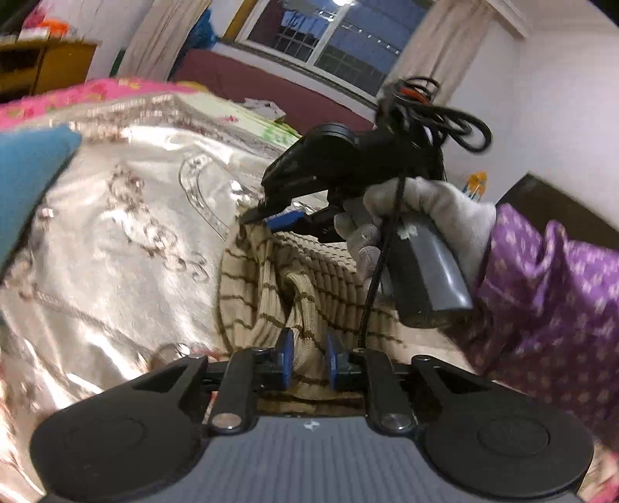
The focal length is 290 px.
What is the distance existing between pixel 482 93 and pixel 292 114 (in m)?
1.553

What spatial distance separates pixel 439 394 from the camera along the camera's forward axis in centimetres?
6.7

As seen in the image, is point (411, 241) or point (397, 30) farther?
point (397, 30)

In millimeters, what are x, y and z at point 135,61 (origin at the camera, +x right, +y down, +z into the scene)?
(-1325, -1565, 1449)

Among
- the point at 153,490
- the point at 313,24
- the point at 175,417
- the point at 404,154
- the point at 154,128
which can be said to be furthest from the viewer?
the point at 313,24

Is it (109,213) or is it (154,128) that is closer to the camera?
(109,213)

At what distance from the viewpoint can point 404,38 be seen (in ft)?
6.103

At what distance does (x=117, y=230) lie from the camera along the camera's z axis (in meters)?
0.237

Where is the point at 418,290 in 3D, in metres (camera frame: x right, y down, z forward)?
(0.059, 0.012, 0.150)

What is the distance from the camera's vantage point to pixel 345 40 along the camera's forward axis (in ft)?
6.135

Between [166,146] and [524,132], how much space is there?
208.0cm

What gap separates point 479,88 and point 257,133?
2014mm

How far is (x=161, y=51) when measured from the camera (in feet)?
4.796

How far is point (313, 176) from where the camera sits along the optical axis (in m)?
0.209

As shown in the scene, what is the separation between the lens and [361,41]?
6.190 ft

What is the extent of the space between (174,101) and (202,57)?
1492mm

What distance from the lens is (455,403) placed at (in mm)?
62

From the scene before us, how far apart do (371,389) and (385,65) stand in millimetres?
2710

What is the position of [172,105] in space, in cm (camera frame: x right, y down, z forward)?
(-41.7, -49.0, 69.5)

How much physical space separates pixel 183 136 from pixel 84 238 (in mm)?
348

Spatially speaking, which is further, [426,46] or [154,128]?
[426,46]

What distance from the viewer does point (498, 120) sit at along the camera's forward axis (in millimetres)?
1594

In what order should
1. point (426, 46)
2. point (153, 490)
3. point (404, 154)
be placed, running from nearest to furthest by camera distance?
point (153, 490) → point (404, 154) → point (426, 46)
